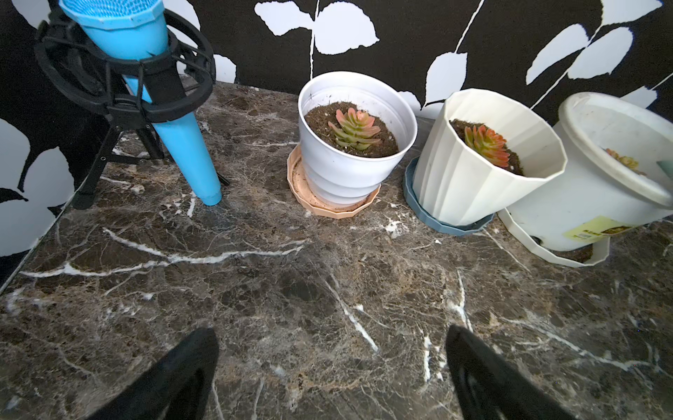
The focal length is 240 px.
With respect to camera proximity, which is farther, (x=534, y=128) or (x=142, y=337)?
(x=534, y=128)

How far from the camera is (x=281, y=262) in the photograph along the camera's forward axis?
27.4 centimetres

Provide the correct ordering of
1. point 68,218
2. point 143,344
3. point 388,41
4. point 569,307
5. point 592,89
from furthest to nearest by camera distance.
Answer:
point 592,89, point 388,41, point 569,307, point 68,218, point 143,344

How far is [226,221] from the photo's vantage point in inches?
11.45

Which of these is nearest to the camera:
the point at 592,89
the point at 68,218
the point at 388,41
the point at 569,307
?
the point at 68,218

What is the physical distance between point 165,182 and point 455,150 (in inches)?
13.73

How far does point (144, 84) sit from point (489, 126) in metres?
0.380

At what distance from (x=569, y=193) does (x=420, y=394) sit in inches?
10.49

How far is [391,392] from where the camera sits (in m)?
0.223

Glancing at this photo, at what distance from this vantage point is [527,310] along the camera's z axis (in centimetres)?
28.3

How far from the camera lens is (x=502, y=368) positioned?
69 mm

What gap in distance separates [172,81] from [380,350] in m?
0.283

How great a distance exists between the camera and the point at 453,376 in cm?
9.2

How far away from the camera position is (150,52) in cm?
14.6

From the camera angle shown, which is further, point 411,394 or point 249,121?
point 249,121

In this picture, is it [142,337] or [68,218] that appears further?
[68,218]

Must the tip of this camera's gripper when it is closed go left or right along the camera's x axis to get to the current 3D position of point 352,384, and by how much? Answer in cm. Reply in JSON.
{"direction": "right", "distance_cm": 2.1}

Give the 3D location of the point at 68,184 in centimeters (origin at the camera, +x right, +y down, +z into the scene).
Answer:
(-33.9, -2.3, 30.5)

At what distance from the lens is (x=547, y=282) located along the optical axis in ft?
1.010

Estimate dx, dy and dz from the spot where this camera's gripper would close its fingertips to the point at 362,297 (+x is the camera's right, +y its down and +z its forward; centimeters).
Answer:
(3.6, 4.8, 17.0)

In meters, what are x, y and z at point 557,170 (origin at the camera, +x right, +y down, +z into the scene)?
(0.230, -0.032, 0.238)

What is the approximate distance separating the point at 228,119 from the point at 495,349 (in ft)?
1.508

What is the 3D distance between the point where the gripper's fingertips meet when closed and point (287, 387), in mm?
164

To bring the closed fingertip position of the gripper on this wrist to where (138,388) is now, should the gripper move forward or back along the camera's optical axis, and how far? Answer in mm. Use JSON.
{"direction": "back", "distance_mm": 31}

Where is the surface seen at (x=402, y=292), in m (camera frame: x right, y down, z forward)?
(0.084, 0.097, 0.275)

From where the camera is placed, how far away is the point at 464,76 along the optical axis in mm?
429

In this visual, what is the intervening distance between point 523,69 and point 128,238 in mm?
639
